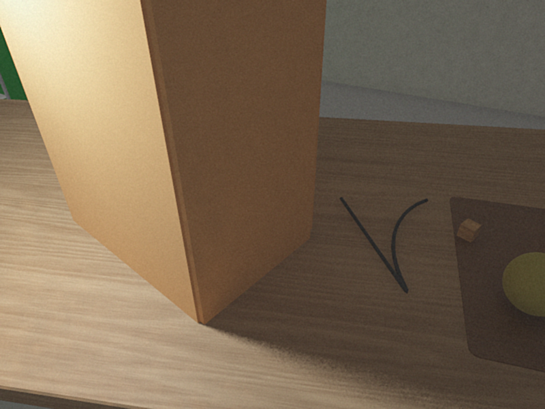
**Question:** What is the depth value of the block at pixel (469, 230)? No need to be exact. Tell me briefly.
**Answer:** I'd estimate 531 mm.

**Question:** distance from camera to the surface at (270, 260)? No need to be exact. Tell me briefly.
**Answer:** Roughly 492 mm.

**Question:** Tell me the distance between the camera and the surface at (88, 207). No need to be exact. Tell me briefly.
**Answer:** The camera is 511 mm from the surface at (88, 207).

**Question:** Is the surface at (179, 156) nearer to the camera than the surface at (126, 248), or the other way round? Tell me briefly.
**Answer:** That's the surface at (179, 156).

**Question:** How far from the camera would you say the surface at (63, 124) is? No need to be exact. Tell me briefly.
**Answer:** I'd estimate 438 mm.

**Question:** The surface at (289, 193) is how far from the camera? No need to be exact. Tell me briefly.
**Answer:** Somewhere near 466 mm.

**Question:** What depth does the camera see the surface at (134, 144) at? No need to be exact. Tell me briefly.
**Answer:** The surface at (134, 144) sits about 348 mm away.

